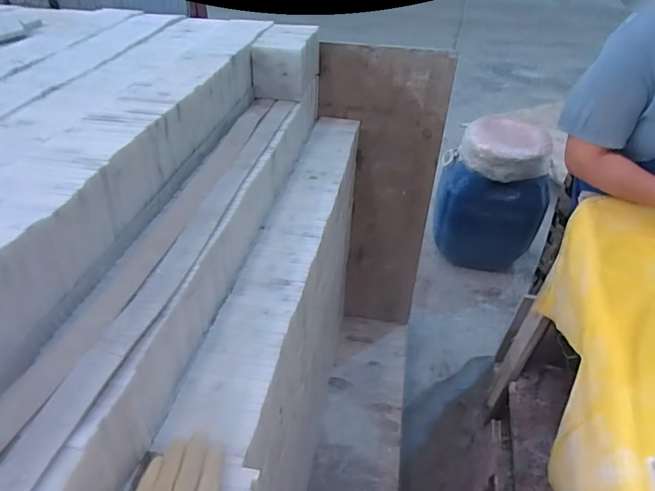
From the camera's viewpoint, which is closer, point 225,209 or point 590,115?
point 225,209

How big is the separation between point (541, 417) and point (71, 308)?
102.3 centimetres

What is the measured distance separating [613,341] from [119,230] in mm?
725

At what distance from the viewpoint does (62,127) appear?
0.569m

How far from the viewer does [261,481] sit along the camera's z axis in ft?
1.778

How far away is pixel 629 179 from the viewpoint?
832mm

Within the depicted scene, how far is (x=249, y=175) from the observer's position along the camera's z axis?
0.677m

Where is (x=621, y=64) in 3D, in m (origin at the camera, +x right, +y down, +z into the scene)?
(0.534, -0.330, 0.781)

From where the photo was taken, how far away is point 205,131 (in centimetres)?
71.1

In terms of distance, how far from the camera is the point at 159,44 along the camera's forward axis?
837 mm

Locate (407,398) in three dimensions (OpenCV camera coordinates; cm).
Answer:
(26.8, 51.2, 143.7)

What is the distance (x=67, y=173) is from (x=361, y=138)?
757mm

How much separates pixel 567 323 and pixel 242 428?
2.085ft

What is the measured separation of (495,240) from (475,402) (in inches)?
25.46

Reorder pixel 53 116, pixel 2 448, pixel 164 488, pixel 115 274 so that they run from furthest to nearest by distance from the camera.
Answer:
1. pixel 53 116
2. pixel 115 274
3. pixel 164 488
4. pixel 2 448

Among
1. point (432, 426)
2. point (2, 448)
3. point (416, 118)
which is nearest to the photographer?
point (2, 448)

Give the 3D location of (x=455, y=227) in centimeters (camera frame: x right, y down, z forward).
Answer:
(51.2, -7.2, 171.2)

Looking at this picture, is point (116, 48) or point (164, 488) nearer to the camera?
point (164, 488)

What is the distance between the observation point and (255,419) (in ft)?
1.562

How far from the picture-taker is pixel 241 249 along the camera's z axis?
2.169 feet

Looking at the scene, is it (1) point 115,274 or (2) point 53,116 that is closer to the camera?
(1) point 115,274

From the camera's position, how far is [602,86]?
2.659 ft

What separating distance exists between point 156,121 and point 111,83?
0.177m
